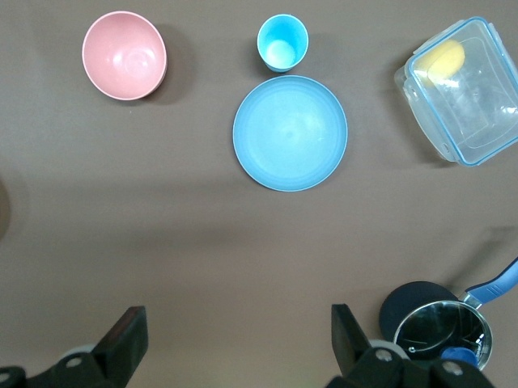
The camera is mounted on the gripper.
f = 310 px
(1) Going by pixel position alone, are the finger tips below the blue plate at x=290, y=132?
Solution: yes
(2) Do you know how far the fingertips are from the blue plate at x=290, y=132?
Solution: 44.0 centimeters
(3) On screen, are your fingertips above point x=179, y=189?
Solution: no
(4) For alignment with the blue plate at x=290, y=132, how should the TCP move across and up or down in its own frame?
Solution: 6.7 centimeters right, 12.5 centimeters up
